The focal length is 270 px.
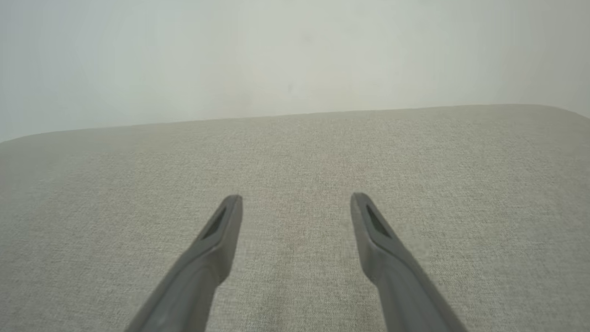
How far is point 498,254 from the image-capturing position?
17.0cm

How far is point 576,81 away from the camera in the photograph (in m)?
0.444

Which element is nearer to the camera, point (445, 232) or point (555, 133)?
point (445, 232)

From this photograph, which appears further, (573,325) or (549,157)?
(549,157)

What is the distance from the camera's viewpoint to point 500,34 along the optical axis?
44.6 centimetres

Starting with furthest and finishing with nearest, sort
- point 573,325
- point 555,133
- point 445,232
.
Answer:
point 555,133
point 445,232
point 573,325

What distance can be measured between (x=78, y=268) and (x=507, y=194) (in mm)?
332

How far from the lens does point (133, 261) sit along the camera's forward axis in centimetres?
18.9

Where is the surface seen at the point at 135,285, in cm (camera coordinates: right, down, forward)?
(-10.3, 7.7, 17.4)

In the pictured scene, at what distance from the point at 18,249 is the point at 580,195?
454 millimetres

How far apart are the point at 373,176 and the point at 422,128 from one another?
0.120m

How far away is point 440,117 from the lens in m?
0.345

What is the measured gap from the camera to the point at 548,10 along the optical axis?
0.406 meters

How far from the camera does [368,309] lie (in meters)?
0.152

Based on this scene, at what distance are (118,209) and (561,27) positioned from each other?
67.0 cm

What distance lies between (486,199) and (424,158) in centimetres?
6.9

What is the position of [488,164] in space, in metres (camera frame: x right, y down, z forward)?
(0.185, -0.002, 0.250)

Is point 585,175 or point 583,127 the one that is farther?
point 583,127

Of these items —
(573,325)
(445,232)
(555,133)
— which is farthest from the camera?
(555,133)

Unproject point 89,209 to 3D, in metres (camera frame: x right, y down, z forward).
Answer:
(-0.183, 0.038, 0.242)

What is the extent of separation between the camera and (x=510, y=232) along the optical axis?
0.183m

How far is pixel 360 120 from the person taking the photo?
13.92 inches

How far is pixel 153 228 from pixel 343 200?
0.153 meters
